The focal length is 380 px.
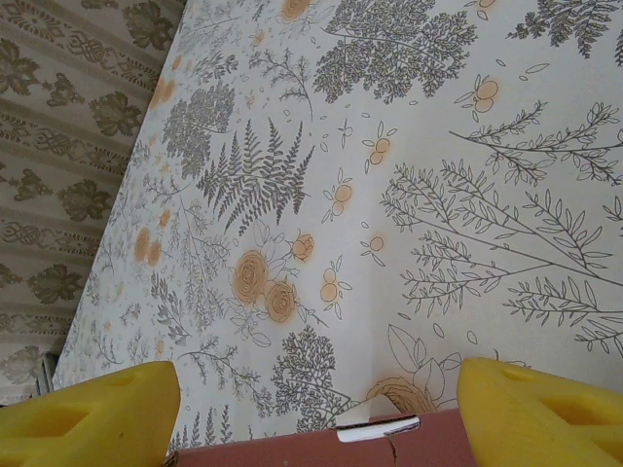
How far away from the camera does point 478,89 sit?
18.9 centimetres

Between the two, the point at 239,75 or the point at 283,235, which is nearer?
the point at 283,235

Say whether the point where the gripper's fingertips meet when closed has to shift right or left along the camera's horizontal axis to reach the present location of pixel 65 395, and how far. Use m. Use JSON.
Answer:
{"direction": "left", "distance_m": 0.049}

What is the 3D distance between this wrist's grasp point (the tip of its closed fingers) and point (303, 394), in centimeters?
14.2

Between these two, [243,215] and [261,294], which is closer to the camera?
[261,294]

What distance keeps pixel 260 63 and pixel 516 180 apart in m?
0.258

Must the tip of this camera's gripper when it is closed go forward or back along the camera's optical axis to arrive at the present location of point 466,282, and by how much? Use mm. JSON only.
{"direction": "forward", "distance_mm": 79}

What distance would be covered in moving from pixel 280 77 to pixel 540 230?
0.777ft

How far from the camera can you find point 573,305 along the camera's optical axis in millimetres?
142

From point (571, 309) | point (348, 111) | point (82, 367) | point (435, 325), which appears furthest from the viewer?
point (82, 367)

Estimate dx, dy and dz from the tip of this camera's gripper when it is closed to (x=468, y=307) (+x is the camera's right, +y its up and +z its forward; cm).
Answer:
(6.8, 0.2, 7.5)

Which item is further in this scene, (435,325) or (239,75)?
(239,75)

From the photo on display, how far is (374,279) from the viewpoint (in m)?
0.207

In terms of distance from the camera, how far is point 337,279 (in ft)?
0.736

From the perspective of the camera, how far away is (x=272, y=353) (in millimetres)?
249

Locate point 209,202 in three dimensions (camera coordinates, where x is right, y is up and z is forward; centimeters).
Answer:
(-9.6, 2.8, 34.9)

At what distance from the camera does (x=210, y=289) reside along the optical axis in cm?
31.6

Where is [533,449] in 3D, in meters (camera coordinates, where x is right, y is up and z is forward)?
(0.038, -0.037, 0.064)

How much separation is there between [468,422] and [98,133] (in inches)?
24.81

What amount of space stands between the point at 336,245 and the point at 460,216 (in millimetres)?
77

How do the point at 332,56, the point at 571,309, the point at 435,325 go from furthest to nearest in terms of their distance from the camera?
the point at 332,56 → the point at 435,325 → the point at 571,309

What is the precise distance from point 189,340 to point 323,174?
18.5cm

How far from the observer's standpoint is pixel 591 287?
0.139 metres

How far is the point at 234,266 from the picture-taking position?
0.300 metres

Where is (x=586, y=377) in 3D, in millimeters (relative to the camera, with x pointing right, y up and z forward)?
(98, -52, 135)

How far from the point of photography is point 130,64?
0.565 m

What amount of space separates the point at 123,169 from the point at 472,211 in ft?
1.897
